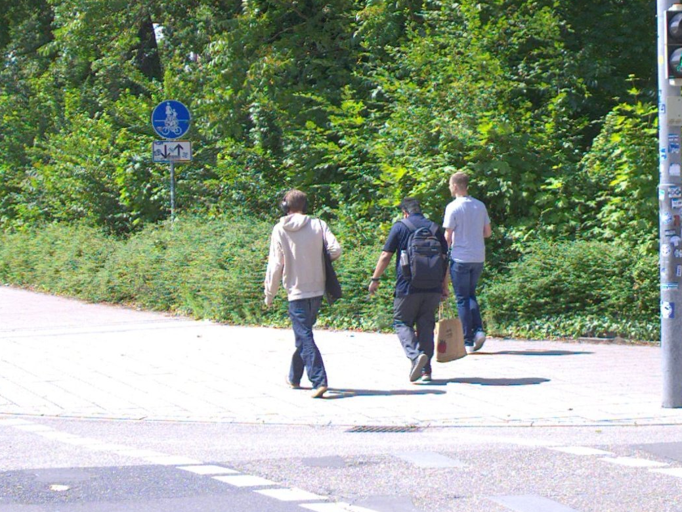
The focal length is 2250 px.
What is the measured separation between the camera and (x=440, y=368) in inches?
783

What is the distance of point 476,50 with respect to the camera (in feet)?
82.7

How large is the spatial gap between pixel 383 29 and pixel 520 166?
3.97 meters

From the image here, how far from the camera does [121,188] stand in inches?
1556

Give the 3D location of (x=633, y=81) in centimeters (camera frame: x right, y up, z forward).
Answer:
(370, 220, 2852)

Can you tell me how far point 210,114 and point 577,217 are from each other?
10081mm

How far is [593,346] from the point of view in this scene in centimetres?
2315

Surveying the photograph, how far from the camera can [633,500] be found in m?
11.8

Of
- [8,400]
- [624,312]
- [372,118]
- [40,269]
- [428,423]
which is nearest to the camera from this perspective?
[428,423]

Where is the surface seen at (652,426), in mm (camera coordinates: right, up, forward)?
(2345, -1276, 16909)

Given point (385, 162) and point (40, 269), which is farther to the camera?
point (40, 269)

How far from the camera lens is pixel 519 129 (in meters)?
25.1

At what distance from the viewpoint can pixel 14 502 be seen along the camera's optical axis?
39.3 ft

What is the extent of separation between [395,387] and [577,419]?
2691 millimetres

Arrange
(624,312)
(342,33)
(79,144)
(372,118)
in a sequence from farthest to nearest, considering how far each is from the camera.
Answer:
(79,144) > (342,33) > (372,118) > (624,312)

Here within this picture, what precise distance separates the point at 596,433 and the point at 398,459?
2.81 m

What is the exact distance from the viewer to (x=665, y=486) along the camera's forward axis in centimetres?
1239

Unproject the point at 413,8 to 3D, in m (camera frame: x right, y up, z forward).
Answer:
(0.91, 3.11, 28.43)

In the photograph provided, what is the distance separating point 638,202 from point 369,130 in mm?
4750

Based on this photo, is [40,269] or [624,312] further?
[40,269]

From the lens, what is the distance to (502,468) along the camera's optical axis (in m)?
13.3

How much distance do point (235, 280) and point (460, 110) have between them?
3759 millimetres

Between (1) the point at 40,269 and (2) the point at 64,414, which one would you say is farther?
(1) the point at 40,269
